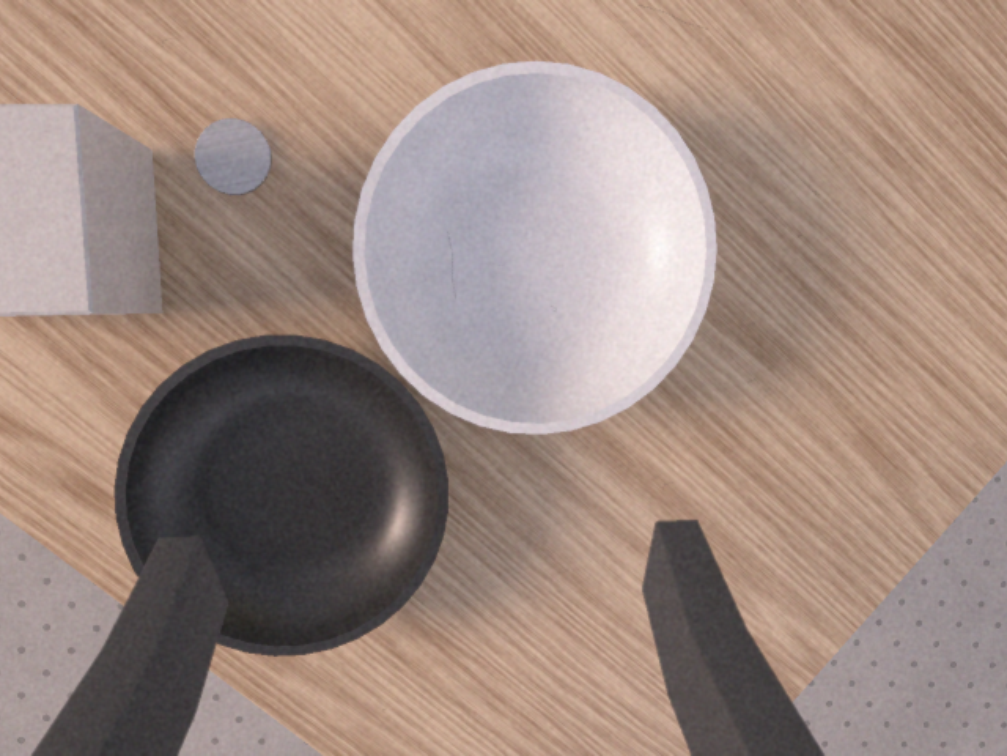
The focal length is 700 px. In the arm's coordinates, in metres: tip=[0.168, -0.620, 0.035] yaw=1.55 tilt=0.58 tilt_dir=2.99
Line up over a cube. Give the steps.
Cube: at (7, 211)
Going straight down, the gripper lands at: (425, 486)
Gap right in the picture ~ -0.092 m
Gap up in the picture ~ 0.076 m
Picture right, in the arm's axes = (cos(yaw), sin(yaw)) = (cos(1.55), sin(1.55)) = (0.021, 1.000)
Picture up, in the arm's axes = (-sin(yaw), cos(yaw)) = (-1.000, 0.021)
Move = gap right * picture right + gap up * picture up = -0.092 * (0.021, 1.000) + 0.076 * (-1.000, 0.021) = (-0.078, -0.090) m
Goal = tip + move = (0.168, -0.620) + (-0.078, -0.090) = (0.090, -0.710) m
Length of the move = sqrt((-0.078)**2 + (-0.090)**2) = 0.119 m
Already lined up (within 0.02 m)? 0.119 >= 0.02, so no
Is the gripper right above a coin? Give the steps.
Coin: at (233, 156)
Going straight down, the gripper lands at: (425, 486)
Gap right in the picture ~ -0.051 m
Gap up in the picture ~ 0.097 m
Picture right, in the arm's axes = (cos(yaw), sin(yaw)) = (cos(1.55), sin(1.55)) = (0.021, 1.000)
Picture up, in the arm's axes = (-sin(yaw), cos(yaw)) = (-1.000, 0.021)
Move = gap right * picture right + gap up * picture up = -0.051 * (0.021, 1.000) + 0.097 * (-1.000, 0.021) = (-0.098, -0.049) m
Goal = tip + move = (0.168, -0.620) + (-0.098, -0.049) = (0.070, -0.669) m
Length of the move = sqrt((-0.098)**2 + (-0.049)**2) = 0.110 m
Lined up (within 0.02 m)? 0.110 >= 0.02, so no
